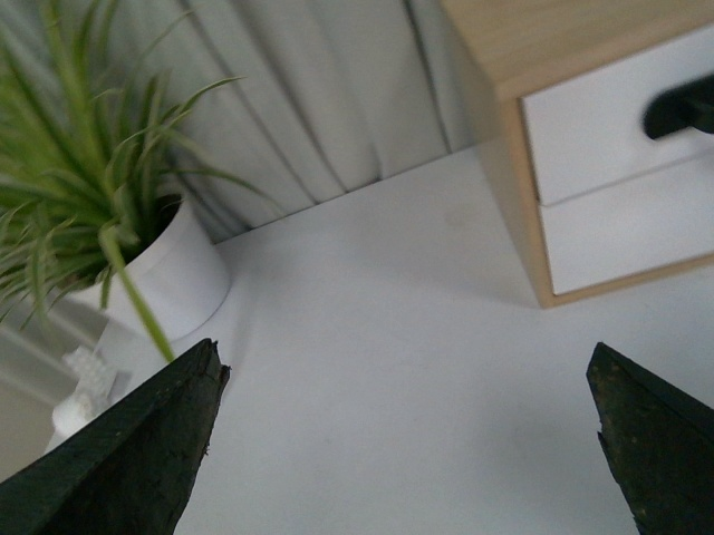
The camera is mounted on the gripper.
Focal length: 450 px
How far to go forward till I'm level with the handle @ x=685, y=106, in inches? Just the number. 7.2
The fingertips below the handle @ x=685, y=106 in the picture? yes
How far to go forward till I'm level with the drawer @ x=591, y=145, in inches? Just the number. 7.7
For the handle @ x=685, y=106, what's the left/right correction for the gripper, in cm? 17.5 to the right
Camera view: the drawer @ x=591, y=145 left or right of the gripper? right
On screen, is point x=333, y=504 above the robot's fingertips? no
